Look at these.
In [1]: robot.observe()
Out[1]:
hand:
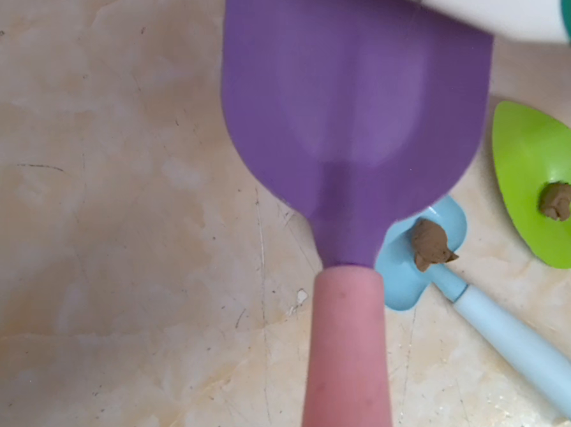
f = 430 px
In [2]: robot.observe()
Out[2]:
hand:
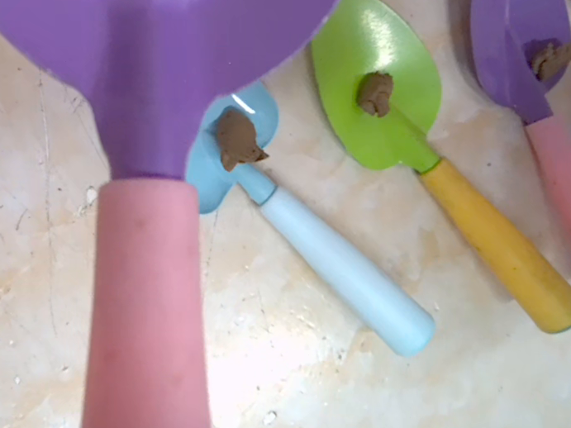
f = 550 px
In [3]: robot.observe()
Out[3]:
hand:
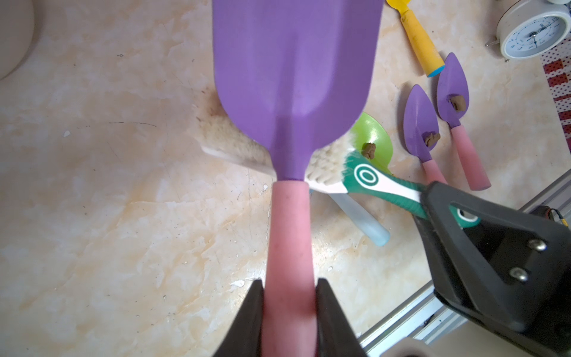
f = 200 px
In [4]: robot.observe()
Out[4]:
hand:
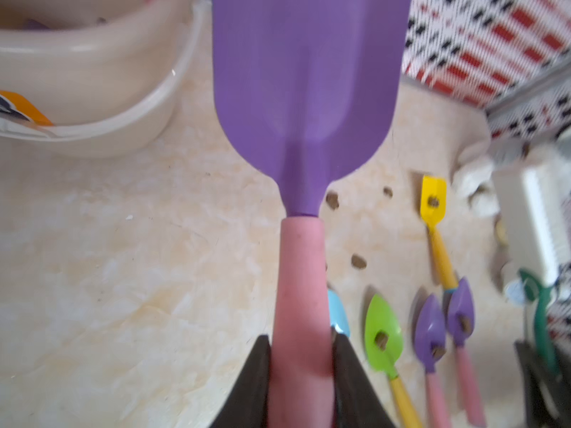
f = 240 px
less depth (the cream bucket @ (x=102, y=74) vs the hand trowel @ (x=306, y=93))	The hand trowel.
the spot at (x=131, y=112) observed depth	0.189 meters.
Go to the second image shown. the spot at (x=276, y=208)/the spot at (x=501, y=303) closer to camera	The spot at (x=276, y=208).
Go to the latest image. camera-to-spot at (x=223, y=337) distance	0.288 meters.
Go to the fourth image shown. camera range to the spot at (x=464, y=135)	0.565 meters.
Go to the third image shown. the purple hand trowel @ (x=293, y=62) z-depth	0.100 meters.
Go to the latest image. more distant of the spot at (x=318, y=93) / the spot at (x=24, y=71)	The spot at (x=24, y=71).
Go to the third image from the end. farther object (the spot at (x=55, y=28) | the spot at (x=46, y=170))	The spot at (x=46, y=170).
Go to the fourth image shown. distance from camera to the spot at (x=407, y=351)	0.371 meters.
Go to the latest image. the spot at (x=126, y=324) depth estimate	0.262 meters.
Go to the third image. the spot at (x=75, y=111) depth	0.220 meters.
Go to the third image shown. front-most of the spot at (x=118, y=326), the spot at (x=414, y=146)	The spot at (x=118, y=326).
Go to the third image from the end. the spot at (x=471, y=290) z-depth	0.361 meters.
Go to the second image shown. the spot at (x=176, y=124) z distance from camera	0.094 meters.
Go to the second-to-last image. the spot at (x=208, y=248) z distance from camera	0.248 meters.
